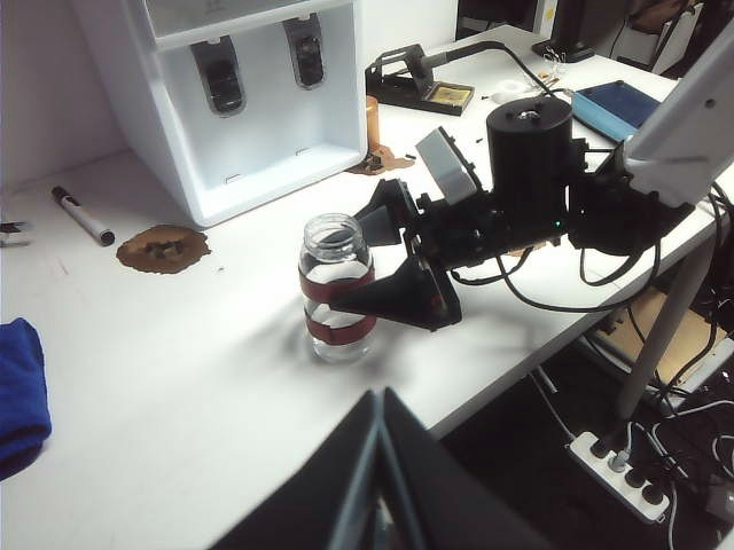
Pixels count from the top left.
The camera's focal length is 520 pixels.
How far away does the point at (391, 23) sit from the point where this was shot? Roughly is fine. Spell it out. Ninety-three centimetres
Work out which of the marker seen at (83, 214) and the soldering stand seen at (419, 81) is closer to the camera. The marker
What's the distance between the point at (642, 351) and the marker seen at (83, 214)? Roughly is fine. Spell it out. One hundred three centimetres
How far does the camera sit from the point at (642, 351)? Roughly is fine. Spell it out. One hundred eight centimetres
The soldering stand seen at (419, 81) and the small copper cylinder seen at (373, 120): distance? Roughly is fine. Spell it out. Fifteen centimetres
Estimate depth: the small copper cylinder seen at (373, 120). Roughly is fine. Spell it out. Seventy-three centimetres
